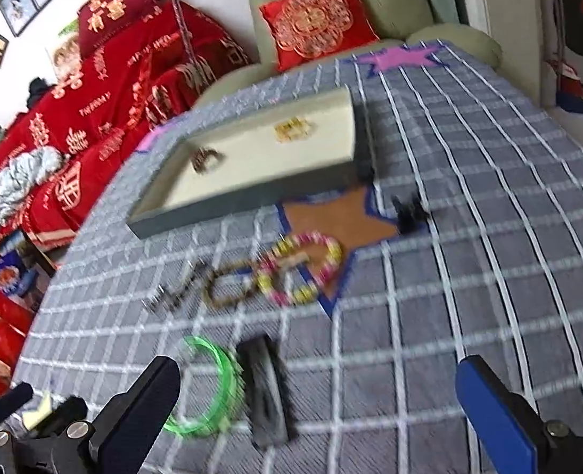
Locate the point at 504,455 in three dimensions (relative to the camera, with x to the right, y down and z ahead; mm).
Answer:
(56, 57, 58)

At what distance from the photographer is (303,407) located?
0.601 ft

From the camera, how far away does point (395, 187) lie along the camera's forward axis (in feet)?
0.95

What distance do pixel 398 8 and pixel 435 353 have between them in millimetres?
1370

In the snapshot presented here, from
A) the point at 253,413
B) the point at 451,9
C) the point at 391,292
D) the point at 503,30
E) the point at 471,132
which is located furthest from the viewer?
the point at 451,9

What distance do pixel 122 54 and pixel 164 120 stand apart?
0.87 m

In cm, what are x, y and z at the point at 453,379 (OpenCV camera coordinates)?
(9.4, 8.1, 16.0)

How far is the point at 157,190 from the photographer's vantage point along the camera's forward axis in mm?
443

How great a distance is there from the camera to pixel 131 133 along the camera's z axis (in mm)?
1274

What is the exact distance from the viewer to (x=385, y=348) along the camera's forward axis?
191 millimetres

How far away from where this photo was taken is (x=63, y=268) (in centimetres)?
45.7

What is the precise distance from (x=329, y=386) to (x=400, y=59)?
1.963ft

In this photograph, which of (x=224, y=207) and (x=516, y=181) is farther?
(x=224, y=207)

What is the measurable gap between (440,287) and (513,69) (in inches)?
55.41

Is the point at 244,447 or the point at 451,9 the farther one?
the point at 451,9

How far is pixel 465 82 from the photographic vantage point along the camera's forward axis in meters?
0.41

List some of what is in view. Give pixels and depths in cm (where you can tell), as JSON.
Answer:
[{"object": "grey tray", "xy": [240, 206], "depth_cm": 33.9}, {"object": "pink-yellow bead bracelet", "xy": [302, 269]}, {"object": "black hair clip", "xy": [267, 394], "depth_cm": 19.4}, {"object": "green bangle", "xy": [211, 390]}]

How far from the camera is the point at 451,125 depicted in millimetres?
333
